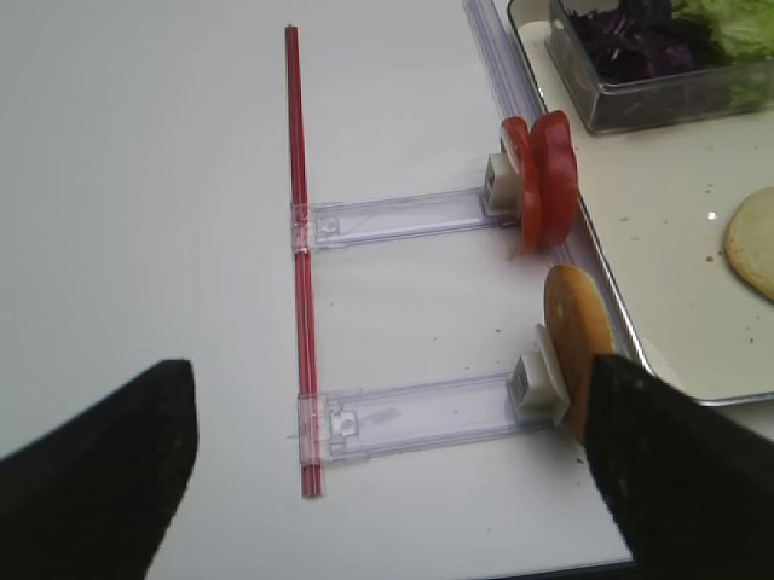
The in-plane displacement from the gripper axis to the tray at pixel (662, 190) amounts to 189 millimeters to the right and 33 millimeters down.
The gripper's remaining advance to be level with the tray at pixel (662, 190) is 292 millimeters.
